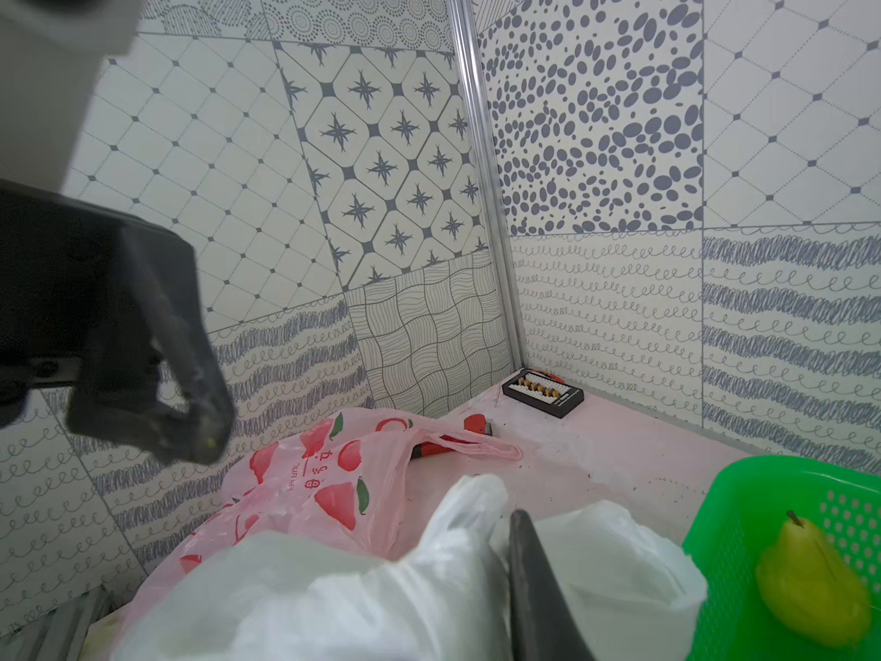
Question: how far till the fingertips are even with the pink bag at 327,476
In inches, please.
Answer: 9.5

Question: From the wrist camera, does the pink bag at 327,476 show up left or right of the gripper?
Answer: left

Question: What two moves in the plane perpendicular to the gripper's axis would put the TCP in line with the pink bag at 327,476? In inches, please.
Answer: 7.1 to the left, 9.7 down

